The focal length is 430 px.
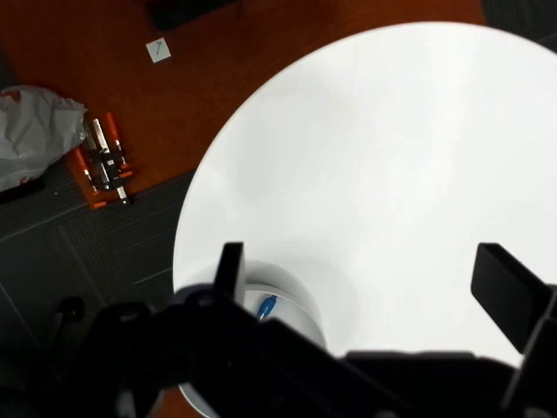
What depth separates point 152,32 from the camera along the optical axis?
112.6 centimetres

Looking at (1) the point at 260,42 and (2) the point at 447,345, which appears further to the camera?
(1) the point at 260,42

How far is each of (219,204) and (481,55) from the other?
1.099ft

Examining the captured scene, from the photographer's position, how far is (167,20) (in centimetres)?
112.2

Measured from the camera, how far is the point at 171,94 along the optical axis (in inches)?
45.92

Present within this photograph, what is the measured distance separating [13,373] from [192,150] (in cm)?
88.1

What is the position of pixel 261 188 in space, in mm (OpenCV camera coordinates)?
(-19, -23, 490)

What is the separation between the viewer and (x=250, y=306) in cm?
52.5

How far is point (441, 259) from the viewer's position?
515 mm

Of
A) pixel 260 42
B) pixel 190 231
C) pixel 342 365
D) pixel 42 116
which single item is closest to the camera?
pixel 342 365

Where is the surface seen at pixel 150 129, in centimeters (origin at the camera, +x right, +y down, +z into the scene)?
(-35.5, -22.2, 118.2)

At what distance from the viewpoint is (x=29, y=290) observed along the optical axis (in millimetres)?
1249

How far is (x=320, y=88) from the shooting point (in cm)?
47.2

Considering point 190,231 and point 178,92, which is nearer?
point 190,231

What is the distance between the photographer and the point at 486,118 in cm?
48.0

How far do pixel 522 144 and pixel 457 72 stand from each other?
113mm

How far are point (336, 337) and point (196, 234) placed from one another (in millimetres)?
216

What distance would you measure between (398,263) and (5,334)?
49.69 inches

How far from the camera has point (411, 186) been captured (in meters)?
0.495

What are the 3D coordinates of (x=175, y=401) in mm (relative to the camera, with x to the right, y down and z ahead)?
(-318, 595, 1313)

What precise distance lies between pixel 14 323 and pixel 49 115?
2.164 ft

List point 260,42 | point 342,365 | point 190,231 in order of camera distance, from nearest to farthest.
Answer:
point 342,365
point 190,231
point 260,42

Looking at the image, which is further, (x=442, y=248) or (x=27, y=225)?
(x=27, y=225)
